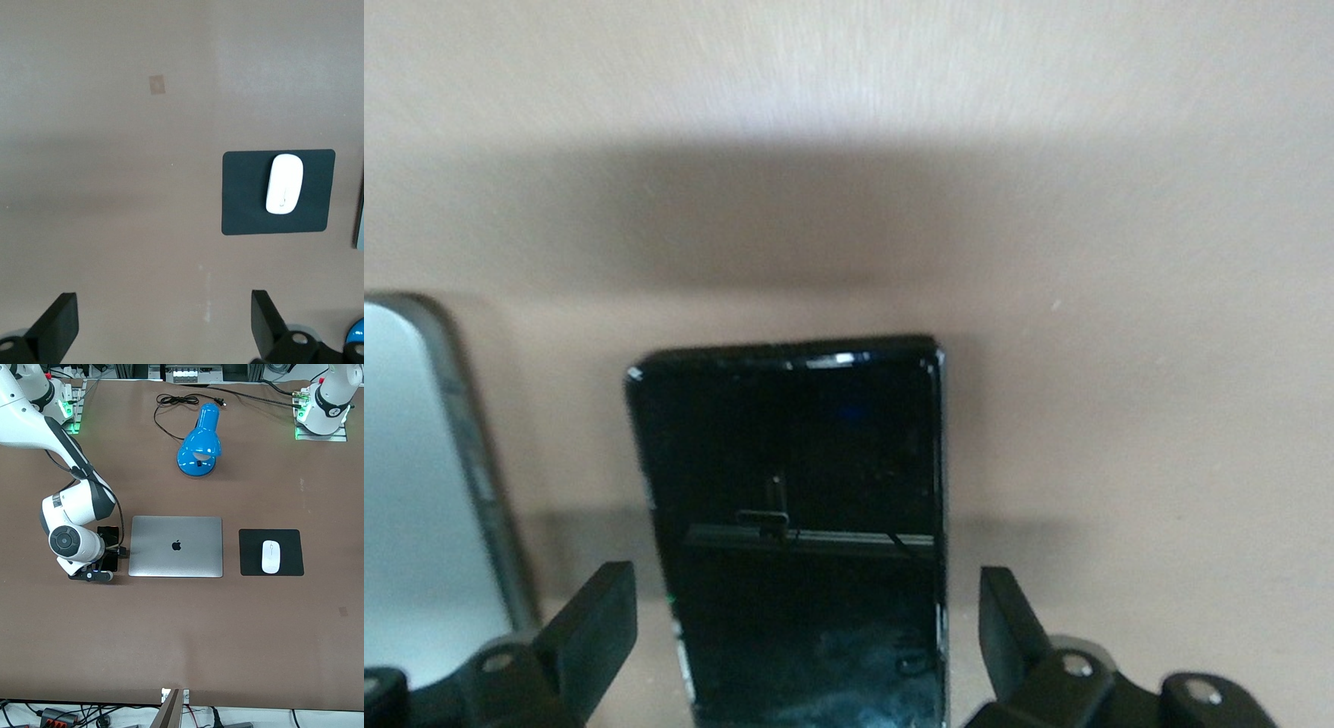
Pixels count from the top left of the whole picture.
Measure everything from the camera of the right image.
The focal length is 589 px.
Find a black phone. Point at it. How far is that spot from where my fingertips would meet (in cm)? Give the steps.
Where the fingertips would meet: pixel (814, 579), depth ≈ 16.4 cm
Black phone: pixel (790, 501), depth ≈ 13.6 cm
Forward = object depth - fingertip depth = 13.6 - 16.4 = -2.8 cm
Right of the fingertips ≈ -0.4 cm
Down from the fingertips ≈ -2.9 cm
Distance = √(forward² + right² + down²) = √((-2.8)² + (-0.4)² + (-2.9)²) = 4.1 cm
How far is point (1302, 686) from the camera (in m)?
0.167
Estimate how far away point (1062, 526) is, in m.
0.149
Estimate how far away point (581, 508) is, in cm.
14.9
